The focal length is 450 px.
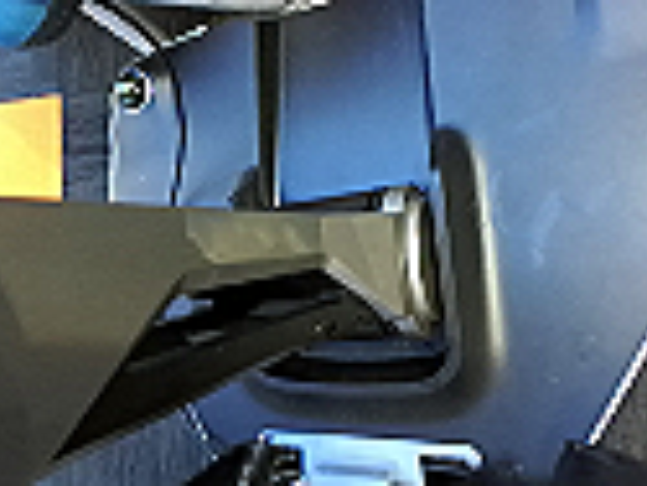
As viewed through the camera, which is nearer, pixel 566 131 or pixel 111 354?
pixel 111 354

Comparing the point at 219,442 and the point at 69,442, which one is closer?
the point at 69,442

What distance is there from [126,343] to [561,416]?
1.148 ft

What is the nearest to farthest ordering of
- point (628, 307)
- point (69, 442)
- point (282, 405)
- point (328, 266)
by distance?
point (69, 442)
point (328, 266)
point (628, 307)
point (282, 405)

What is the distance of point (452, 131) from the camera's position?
41.2 centimetres

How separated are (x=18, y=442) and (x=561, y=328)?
36.8 centimetres

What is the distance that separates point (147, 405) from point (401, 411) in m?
0.303

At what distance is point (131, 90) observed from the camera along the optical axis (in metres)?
0.579

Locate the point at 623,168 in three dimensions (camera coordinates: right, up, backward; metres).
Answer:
(0.240, 0.060, -0.351)

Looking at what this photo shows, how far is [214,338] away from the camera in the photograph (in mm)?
200

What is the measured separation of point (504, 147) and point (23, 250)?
1.219 feet

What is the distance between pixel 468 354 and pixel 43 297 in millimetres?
346

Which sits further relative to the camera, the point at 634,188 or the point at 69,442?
the point at 634,188

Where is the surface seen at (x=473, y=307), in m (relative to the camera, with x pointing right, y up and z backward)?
(0.132, -0.057, -0.391)

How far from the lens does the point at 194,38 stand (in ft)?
1.852

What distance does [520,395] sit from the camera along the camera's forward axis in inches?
14.60

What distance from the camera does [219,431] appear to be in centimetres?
50.0

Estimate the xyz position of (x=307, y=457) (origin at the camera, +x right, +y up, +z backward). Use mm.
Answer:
(-15, -212, -445)

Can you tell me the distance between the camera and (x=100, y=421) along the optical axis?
0.466 ft

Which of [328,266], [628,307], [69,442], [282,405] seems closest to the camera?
[69,442]

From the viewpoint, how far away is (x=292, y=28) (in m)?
0.552

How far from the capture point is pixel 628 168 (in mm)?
350

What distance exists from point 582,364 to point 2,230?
1.268 ft
